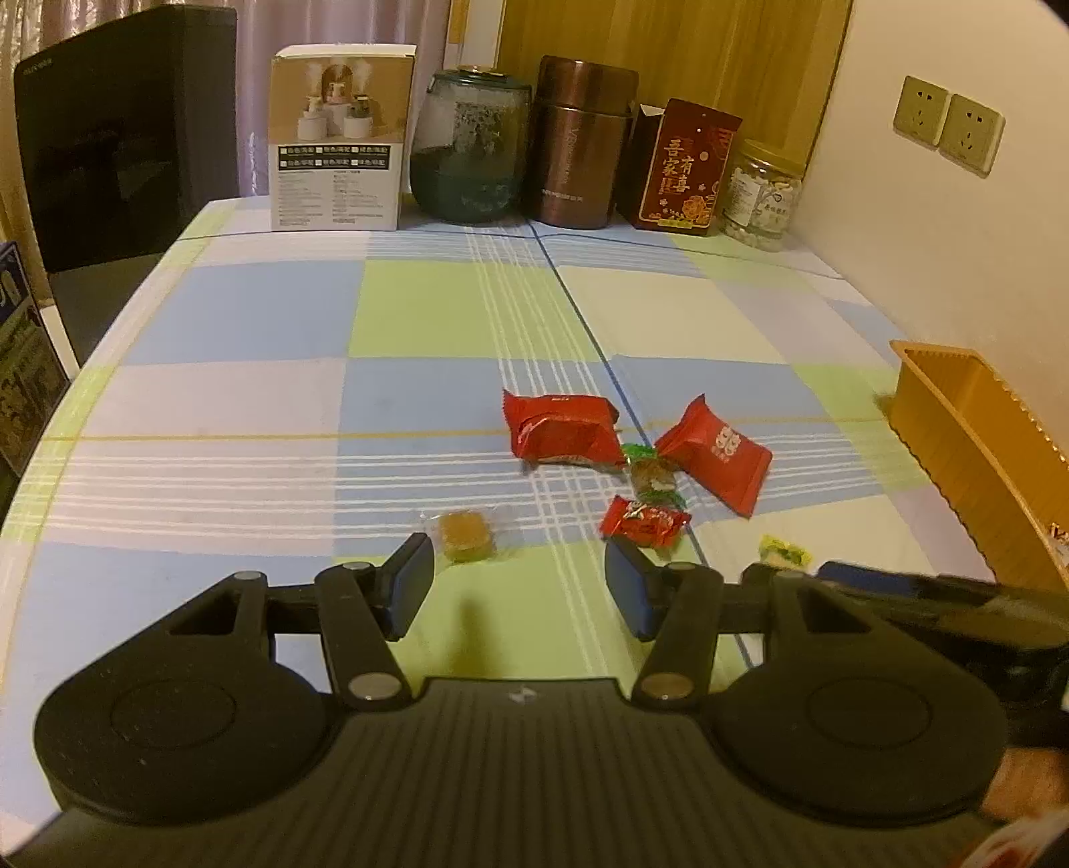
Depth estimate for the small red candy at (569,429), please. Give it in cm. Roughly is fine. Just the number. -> 26
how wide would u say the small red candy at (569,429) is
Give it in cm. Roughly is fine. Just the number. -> 3
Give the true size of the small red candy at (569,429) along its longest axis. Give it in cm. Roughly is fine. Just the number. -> 5
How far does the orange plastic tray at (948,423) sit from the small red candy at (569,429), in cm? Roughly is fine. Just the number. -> 29
